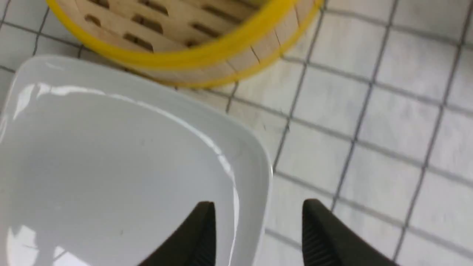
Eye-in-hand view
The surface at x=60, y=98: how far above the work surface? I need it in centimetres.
1.7 cm
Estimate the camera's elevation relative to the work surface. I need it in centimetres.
25.3 cm
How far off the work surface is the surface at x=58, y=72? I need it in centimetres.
2.0 cm
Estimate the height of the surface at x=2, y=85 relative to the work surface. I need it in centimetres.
0.0 cm
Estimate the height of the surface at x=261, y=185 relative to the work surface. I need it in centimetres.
2.2 cm
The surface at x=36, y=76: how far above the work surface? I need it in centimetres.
2.0 cm
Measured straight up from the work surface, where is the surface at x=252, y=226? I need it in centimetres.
1.8 cm
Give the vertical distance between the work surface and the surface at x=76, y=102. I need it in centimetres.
1.5 cm
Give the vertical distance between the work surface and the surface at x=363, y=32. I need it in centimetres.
0.0 cm
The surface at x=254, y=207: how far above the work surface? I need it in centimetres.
1.8 cm
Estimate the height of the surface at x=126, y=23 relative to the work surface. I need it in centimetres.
2.9 cm
